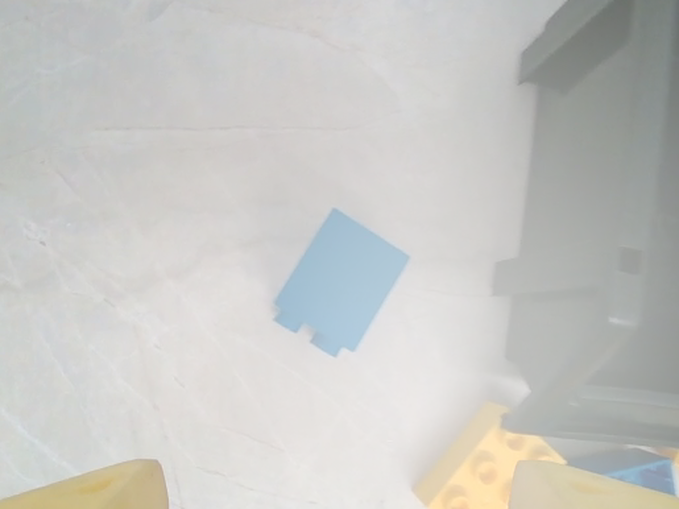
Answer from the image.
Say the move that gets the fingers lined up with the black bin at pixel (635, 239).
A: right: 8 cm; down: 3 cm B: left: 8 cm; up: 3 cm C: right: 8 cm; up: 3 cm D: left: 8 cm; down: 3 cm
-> C
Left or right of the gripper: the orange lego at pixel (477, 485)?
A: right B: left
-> A
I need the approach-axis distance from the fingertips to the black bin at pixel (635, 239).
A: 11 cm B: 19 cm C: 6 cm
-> C
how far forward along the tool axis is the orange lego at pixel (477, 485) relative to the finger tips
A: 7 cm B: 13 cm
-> A
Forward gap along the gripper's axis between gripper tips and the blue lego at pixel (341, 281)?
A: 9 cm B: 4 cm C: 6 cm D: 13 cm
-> A
